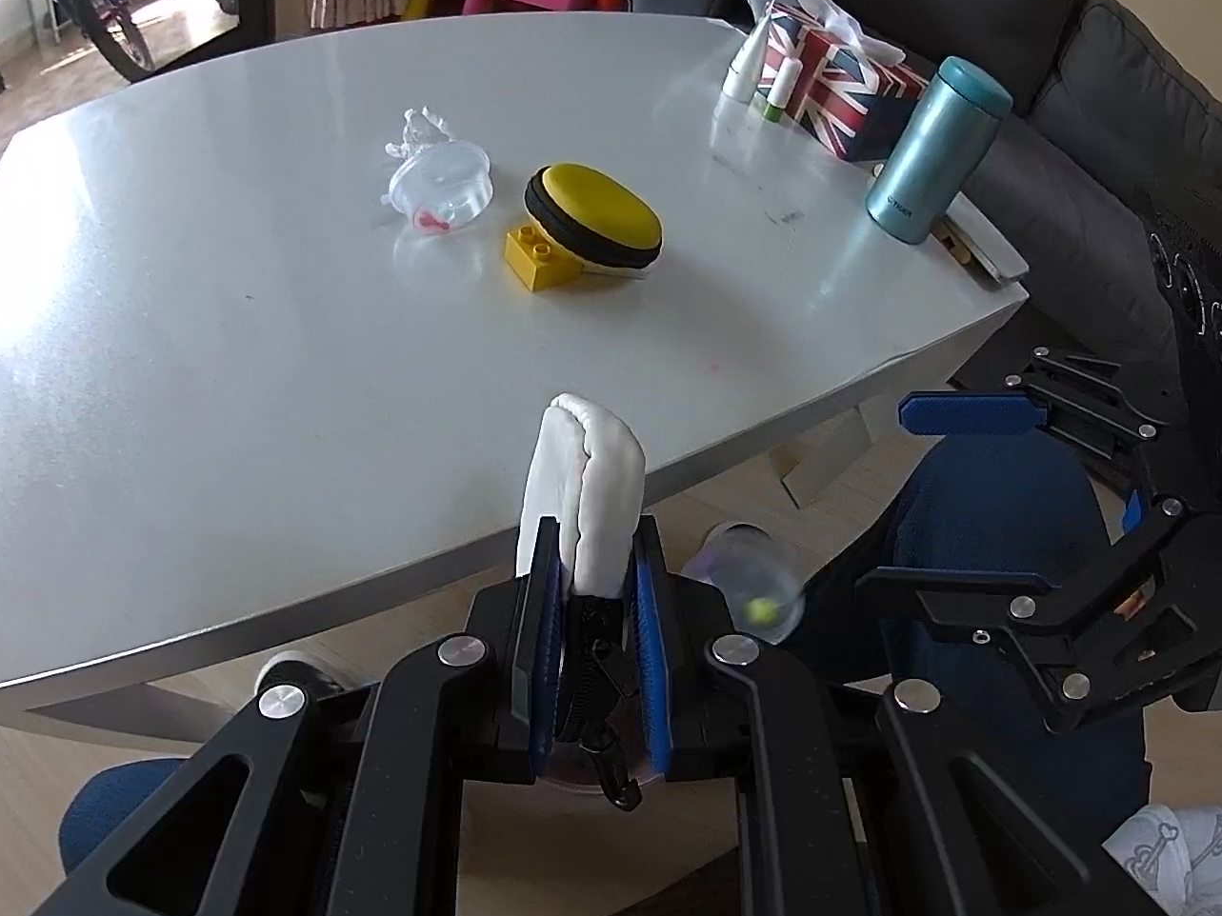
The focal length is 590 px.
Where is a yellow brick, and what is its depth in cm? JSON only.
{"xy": [537, 253], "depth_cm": 29.9}
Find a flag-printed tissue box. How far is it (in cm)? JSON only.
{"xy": [836, 83], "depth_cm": 45.6}
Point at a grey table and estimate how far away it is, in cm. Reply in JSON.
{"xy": [208, 282], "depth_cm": 27.4}
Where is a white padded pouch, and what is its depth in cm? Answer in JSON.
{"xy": [584, 501], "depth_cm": 10.4}
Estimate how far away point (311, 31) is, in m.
1.163
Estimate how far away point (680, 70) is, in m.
0.530
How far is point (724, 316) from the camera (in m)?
0.333
